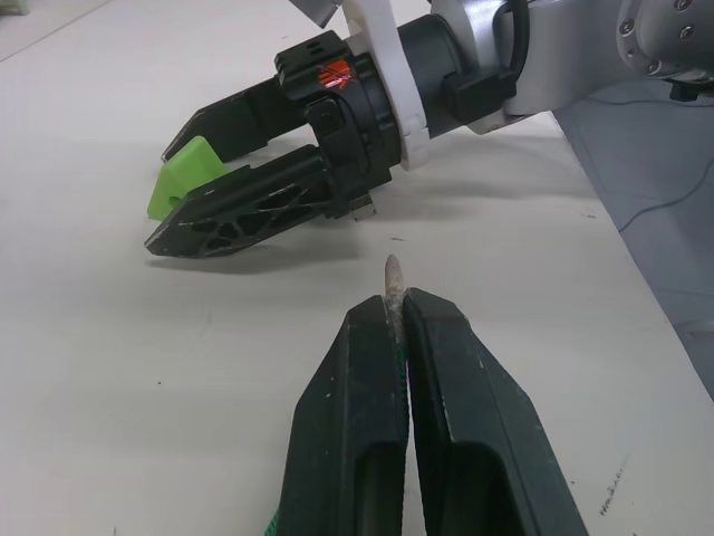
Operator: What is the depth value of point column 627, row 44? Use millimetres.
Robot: It's 165 mm away.
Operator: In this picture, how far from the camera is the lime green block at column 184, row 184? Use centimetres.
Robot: It's about 17.9 cm away.
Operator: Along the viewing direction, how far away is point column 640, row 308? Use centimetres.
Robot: It's 17.2 cm away.
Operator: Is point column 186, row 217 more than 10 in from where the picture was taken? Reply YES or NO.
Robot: NO
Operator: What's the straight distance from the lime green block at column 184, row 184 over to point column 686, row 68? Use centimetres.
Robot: Approximately 20.4 cm.
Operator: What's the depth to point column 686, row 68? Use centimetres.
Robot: Its depth is about 17.0 cm.
